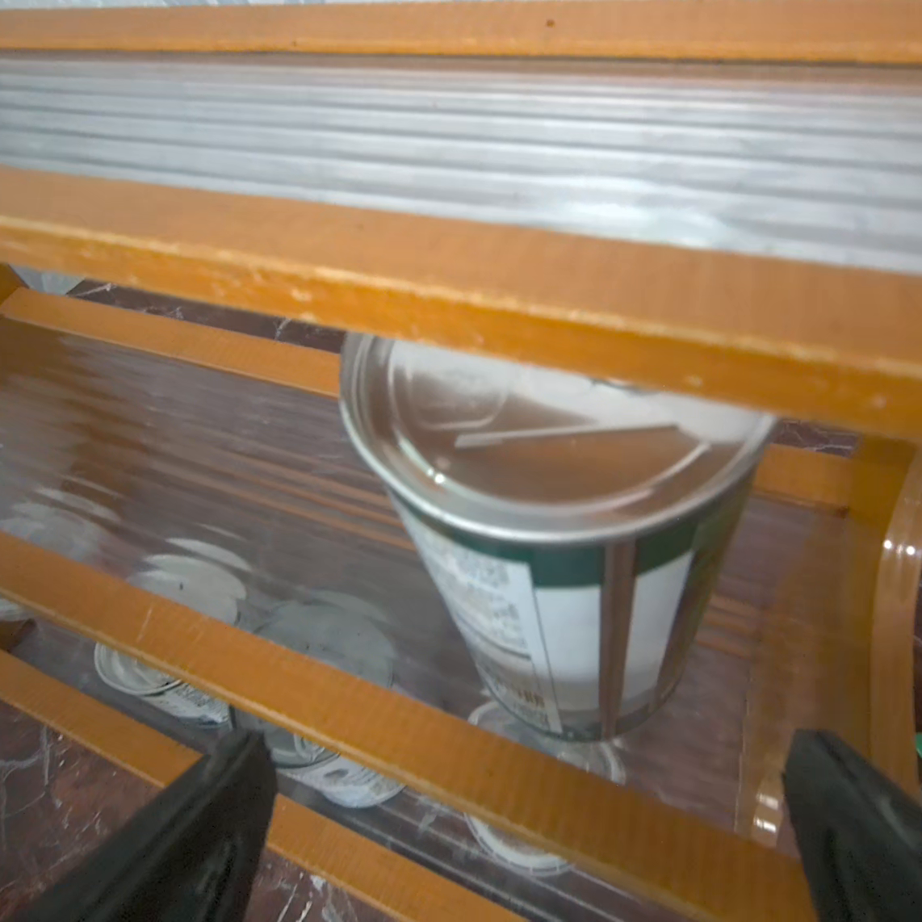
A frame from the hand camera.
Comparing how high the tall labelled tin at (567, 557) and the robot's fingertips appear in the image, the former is higher.
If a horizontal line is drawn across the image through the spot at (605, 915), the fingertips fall above it.
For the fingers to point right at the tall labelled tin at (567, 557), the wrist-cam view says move up.
